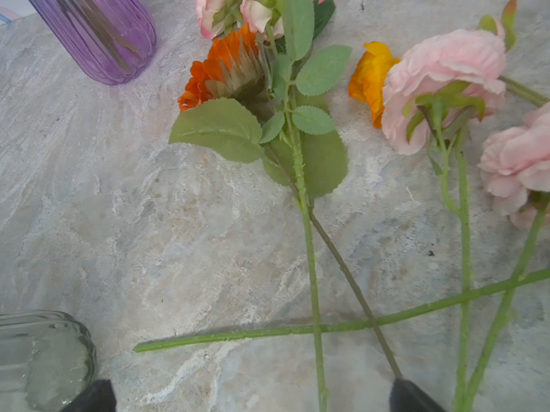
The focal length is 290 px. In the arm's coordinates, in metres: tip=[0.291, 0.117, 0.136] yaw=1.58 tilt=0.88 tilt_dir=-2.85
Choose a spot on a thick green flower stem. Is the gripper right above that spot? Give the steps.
Thick green flower stem: pixel (502, 317)
Where the gripper would land: (306, 369)
Gap right in the picture ≈ 0.121 m
Gap up in the picture ≈ 0.027 m
Picture right, in the arm's axes = (cos(yaw), sin(yaw)) = (cos(1.58), sin(1.58)) = (-0.009, 1.000)
Picture up, in the arm's axes = (-sin(yaw), cos(yaw)) = (-1.000, -0.009)
Move = gap right × picture right + gap up × picture up = 0.121 × (-0.009, 1.000) + 0.027 × (-1.000, -0.009) = (-0.028, 0.121) m
Target = tip + move = (0.291, 0.117) + (-0.028, 0.121) = (0.263, 0.238) m
Length of the move = √((-0.028)² + 0.121²) = 0.124 m
Lined up (within 0.02 m)? 0.124 ≥ 0.02, so no
